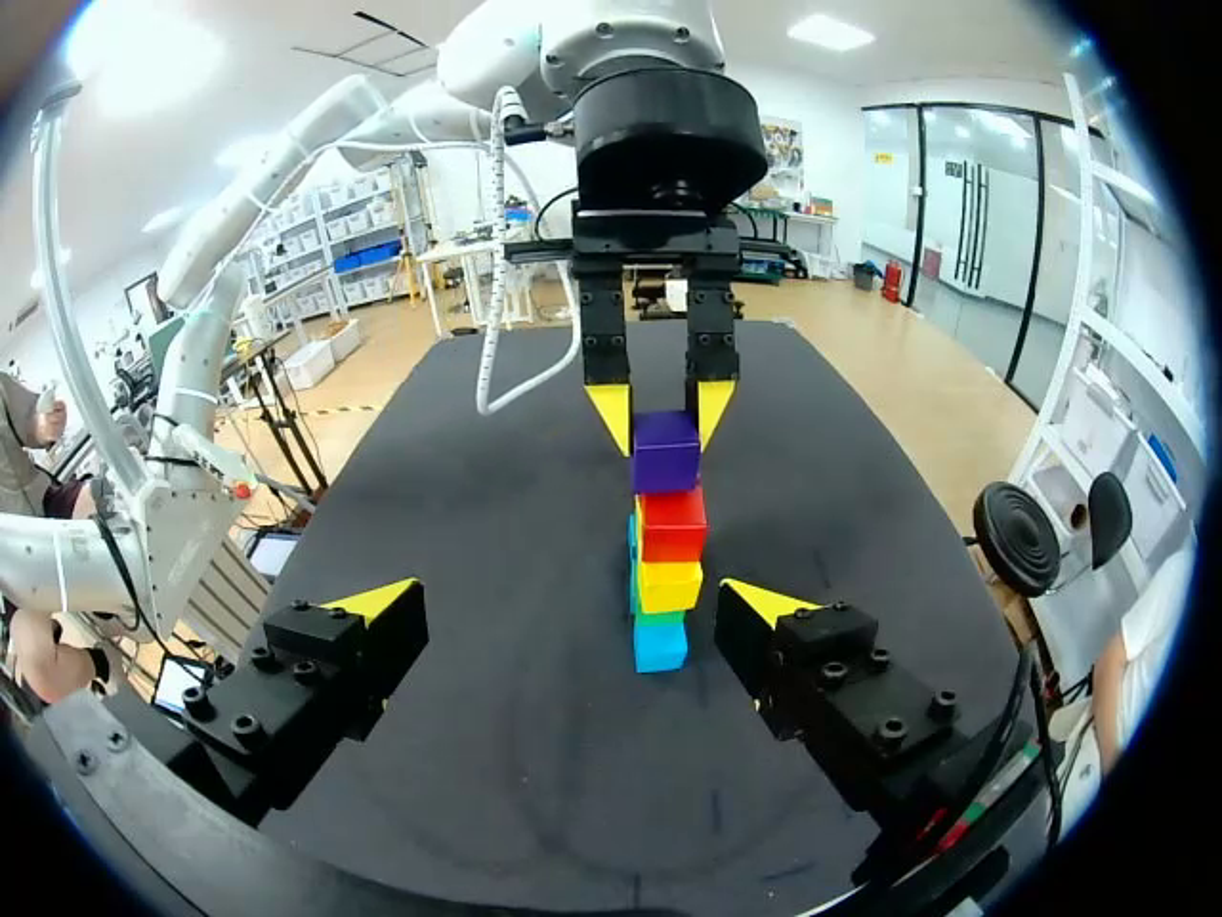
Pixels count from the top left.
Query: Determine whether the red cube at (673, 520) is wider than 6 cm. Reply YES or NO.
Result: NO
Query: Before the grasp: does the purple cube at (663, 438) fit within a 8 cm grip aperture? Reply YES or NO.
Result: YES
